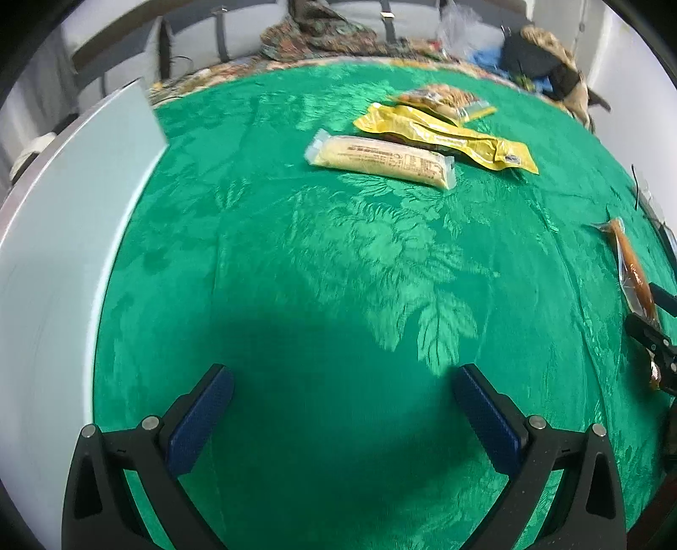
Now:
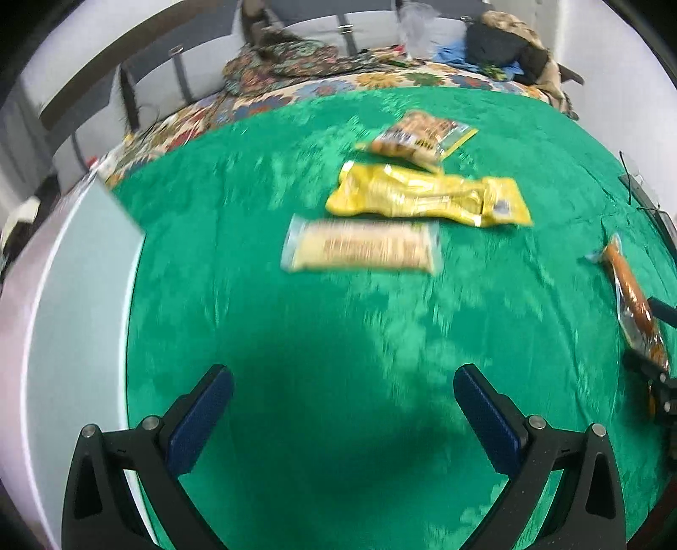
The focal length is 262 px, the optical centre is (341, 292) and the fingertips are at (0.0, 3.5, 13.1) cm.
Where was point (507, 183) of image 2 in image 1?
[520, 146]
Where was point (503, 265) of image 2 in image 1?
[511, 203]
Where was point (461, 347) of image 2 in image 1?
[470, 256]
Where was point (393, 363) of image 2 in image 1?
[402, 253]
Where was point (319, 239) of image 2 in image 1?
[343, 145]
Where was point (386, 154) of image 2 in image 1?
[412, 104]
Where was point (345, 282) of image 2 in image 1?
[362, 182]
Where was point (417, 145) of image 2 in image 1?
[441, 102]
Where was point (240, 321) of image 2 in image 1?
[252, 207]
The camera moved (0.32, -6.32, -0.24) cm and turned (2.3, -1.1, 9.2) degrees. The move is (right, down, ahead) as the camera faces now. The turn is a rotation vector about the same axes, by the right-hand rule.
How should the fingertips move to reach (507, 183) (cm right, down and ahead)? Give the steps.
Match in image 1: (520, 146)
Lens distortion: too large to triangulate
Depth by eye ≈ 18.6 cm
Right of the camera ≈ 14.9 cm
Down from the camera ≈ -9.8 cm
Offset = (right, down, depth) - fingertips = (14.9, -9.8, 18.6) - (0.0, 3.5, 13.1) = (14.9, -13.3, 5.5) cm
Would the fingertips close on that exact spot? no
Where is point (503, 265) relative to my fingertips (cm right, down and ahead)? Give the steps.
Match in image 1: (511, 203)
Lens distortion: too large to triangulate
Depth by eye ≈ 16.8 cm
Right of the camera ≈ 12.0 cm
Down from the camera ≈ -2.0 cm
Offset = (right, down, depth) - fingertips = (12.0, -2.0, 16.8) - (0.0, 3.5, 13.1) = (12.0, -5.5, 3.7) cm
Would the fingertips close on that exact spot? no
